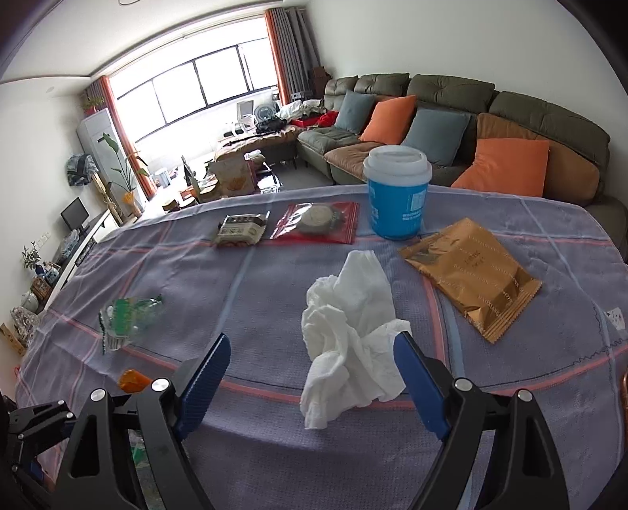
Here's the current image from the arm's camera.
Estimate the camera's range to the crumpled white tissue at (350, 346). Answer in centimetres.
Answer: 12.6 centimetres
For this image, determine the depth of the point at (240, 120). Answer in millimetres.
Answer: 3244 millimetres
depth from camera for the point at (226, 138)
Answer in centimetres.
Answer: 312.5 centimetres
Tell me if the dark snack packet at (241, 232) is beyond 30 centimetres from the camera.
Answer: no
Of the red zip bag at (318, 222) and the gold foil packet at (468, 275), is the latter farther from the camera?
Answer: no
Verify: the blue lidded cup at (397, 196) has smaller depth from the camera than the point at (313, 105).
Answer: yes
